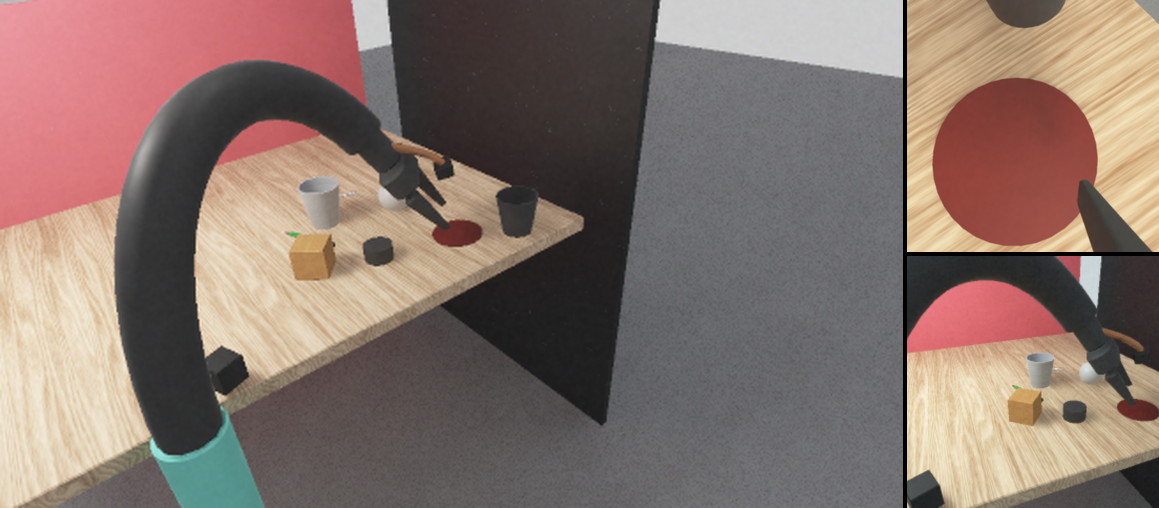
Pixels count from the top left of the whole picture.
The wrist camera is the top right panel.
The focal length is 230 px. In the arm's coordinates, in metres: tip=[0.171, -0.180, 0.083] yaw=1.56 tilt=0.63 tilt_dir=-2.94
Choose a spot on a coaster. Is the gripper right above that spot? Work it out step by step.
Coaster: pixel (1013, 161)
Where the gripper would land if lowered straight down: (1006, 189)
Offset right in the image ≈ 0.004 m
Offset up in the image ≈ 0.016 m
Image right, in the arm's axes = (cos(yaw), sin(yaw)) = (cos(1.56), sin(1.56)) = (0.011, 1.000)
Image up, in the arm's axes = (-sin(yaw), cos(yaw)) = (-1.000, 0.011)
Move = offset right × image right + offset up × image up = 0.004 × (0.011, 1.000) + 0.016 × (-1.000, 0.011) = (-0.016, 0.004) m
New position = tip + move = (0.171, -0.180) + (-0.016, 0.004) = (0.155, -0.176) m
Distance to move = √((-0.016)² + 0.004²) = 0.016 m
Lined up (within 0.02 m)? 0.016 < 0.02, so yes
